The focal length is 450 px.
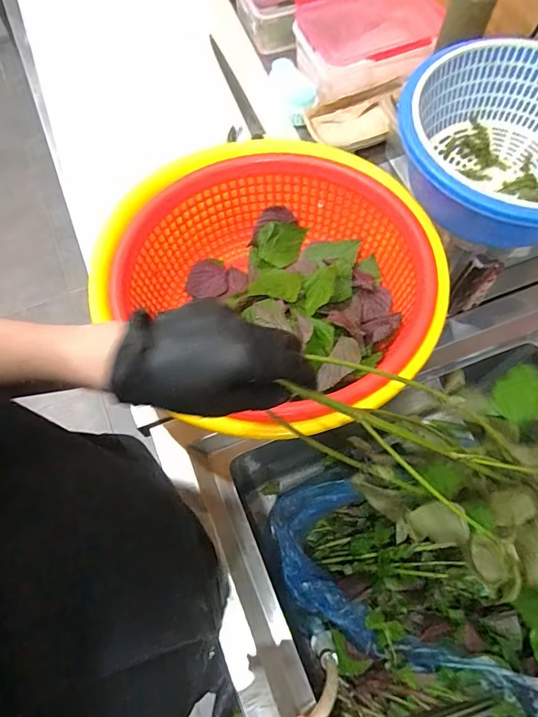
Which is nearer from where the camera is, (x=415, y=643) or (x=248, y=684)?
(x=248, y=684)

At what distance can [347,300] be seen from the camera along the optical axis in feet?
2.084

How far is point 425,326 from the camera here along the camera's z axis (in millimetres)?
511

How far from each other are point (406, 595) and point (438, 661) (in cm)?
9.8

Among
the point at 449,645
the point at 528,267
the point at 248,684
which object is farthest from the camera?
the point at 528,267

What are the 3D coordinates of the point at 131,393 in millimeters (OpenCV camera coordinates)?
(-91, 25, 298)

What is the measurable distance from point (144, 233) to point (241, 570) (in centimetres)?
45.9

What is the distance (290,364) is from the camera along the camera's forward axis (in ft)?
1.013

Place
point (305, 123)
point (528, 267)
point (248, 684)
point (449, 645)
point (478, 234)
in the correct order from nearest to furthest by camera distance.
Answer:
point (248, 684), point (478, 234), point (449, 645), point (528, 267), point (305, 123)

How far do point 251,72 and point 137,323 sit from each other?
0.873m

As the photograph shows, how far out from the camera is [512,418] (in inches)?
18.45

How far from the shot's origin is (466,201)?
549 millimetres

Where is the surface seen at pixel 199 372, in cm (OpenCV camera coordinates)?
(-4.6, 1.1, 29.7)

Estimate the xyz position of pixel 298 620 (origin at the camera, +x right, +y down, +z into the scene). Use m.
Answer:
(0.052, 0.472, 0.772)

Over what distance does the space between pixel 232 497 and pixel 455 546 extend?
1.245ft

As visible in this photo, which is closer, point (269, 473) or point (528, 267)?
point (528, 267)

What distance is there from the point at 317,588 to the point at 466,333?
451 millimetres

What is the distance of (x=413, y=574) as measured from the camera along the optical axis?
28.00 inches

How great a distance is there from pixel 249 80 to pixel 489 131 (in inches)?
20.92

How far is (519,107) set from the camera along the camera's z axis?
65.4 cm

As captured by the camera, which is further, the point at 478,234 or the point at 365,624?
the point at 365,624

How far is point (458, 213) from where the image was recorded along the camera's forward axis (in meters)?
0.572

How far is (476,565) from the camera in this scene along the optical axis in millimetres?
458
